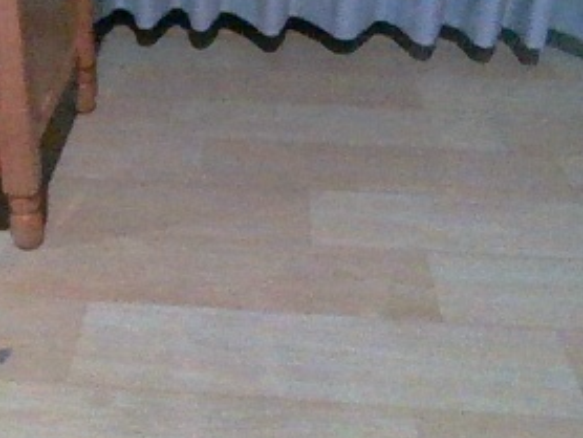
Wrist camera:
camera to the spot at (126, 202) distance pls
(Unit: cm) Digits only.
108.3
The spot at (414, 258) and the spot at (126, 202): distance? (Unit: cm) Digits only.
37.0
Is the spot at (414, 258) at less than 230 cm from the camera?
Yes.
